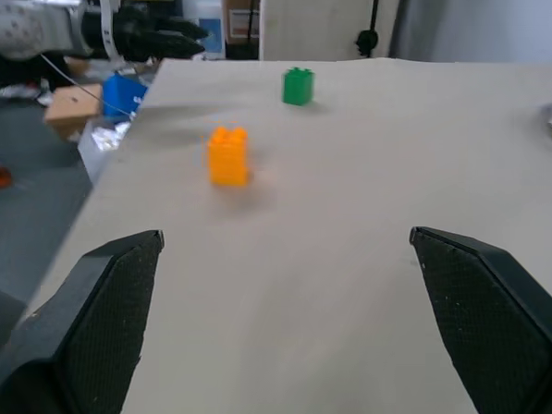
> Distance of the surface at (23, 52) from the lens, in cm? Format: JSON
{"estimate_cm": 38.9}
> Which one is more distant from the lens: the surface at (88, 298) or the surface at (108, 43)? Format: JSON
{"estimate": "surface at (108, 43)"}
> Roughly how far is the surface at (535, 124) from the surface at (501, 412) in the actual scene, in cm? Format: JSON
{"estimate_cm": 51.9}
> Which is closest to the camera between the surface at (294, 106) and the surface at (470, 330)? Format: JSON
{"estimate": "surface at (470, 330)"}
